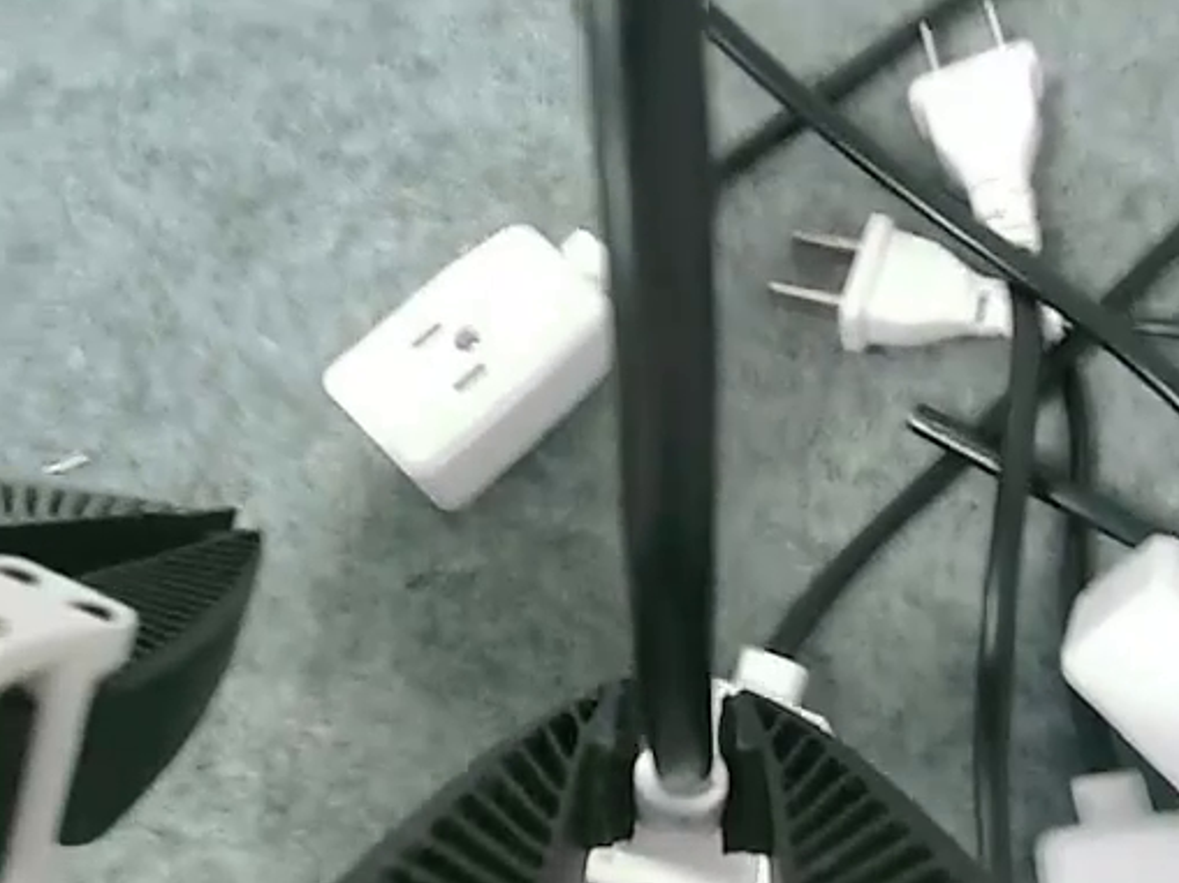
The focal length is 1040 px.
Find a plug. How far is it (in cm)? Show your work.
Pixel: (487, 358)
Edge pixels: (429, 284), (553, 425)
Apparent size = √((553 − 429)² + (425 − 284)²) = 188 px
Actual size ≈ 3.3 cm
Depth = focal length × actual size / apparent size = 1040 × 3.3 / 188 = 18.3 cm
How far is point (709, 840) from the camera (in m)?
0.12
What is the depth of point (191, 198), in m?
0.23
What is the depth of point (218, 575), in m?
0.15
